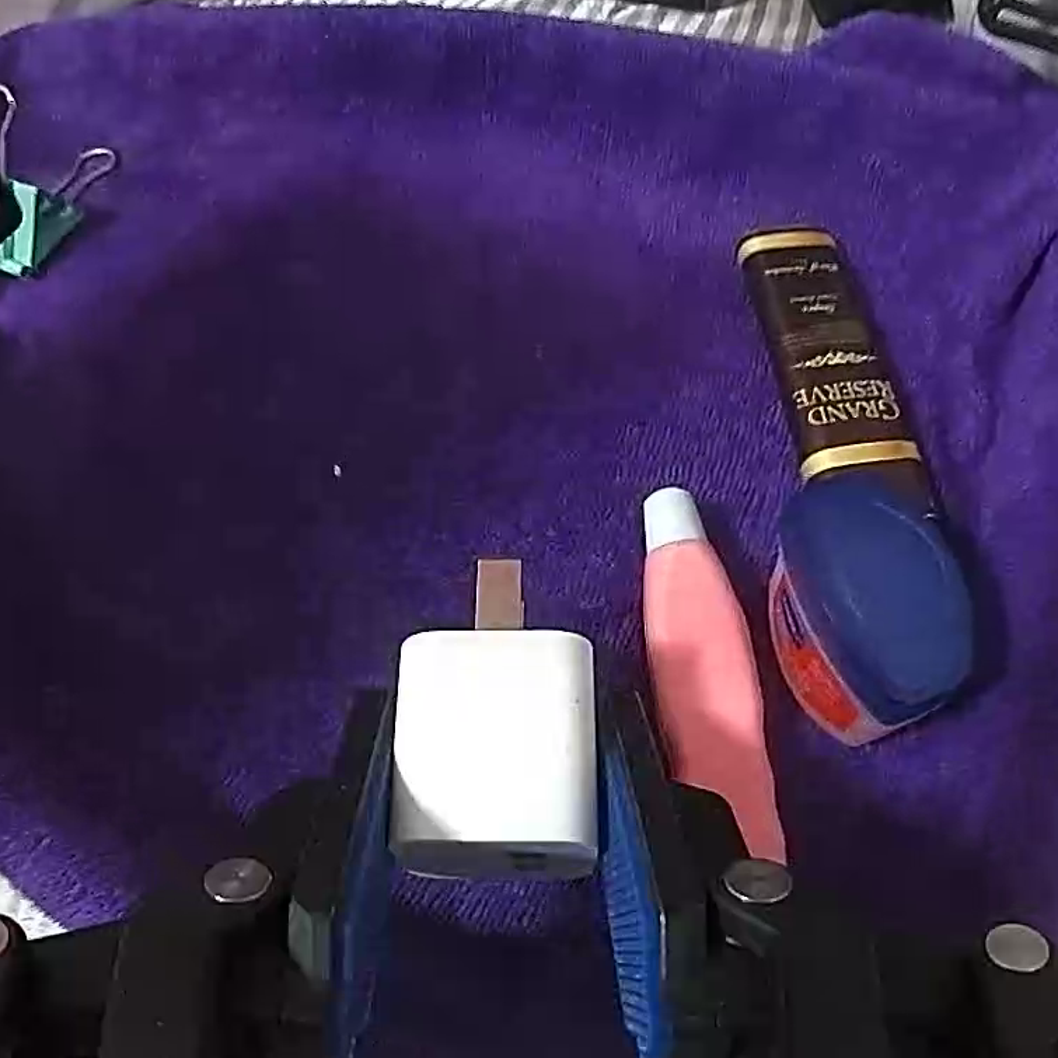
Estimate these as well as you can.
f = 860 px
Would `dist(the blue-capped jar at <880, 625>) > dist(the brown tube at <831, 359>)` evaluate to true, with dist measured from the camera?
no

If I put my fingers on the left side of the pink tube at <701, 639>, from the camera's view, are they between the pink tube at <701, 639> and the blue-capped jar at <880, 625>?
no

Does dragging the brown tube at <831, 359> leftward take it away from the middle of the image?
no

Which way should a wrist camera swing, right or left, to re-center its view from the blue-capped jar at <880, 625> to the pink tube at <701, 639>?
left

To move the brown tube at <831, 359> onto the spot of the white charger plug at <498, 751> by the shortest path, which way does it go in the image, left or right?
left

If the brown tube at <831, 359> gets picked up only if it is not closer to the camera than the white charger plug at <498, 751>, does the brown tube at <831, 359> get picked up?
yes

